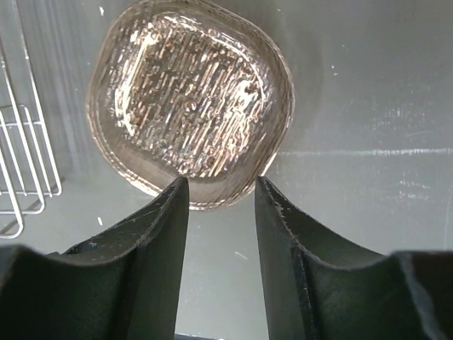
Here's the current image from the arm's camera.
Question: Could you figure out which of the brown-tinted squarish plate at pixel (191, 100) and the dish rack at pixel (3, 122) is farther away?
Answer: dish rack

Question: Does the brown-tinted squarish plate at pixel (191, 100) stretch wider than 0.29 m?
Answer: No.

